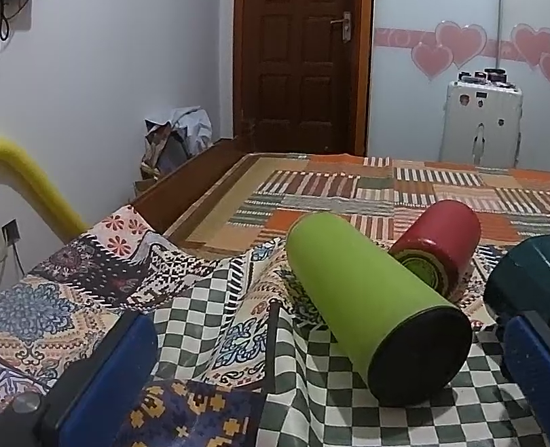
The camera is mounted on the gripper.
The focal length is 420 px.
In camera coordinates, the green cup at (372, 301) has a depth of 0.218 m.
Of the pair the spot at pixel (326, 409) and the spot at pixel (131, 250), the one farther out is the spot at pixel (131, 250).
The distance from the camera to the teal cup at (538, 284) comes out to 0.227 m.
